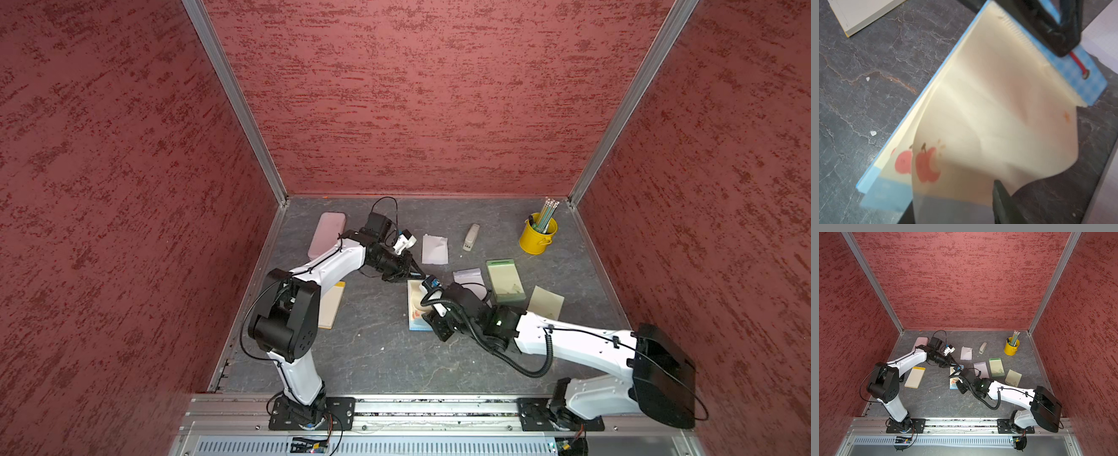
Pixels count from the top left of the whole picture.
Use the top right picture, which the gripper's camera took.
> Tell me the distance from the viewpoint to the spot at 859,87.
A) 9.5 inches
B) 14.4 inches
A)
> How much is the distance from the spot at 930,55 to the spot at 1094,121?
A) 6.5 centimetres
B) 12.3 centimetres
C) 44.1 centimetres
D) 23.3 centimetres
D)
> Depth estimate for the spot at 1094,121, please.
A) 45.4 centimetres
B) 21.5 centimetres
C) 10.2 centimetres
B)
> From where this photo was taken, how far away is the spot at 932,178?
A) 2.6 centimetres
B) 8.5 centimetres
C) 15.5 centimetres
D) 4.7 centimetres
B)
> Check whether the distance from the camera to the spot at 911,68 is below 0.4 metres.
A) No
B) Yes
B)
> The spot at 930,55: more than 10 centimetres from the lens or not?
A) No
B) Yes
B)
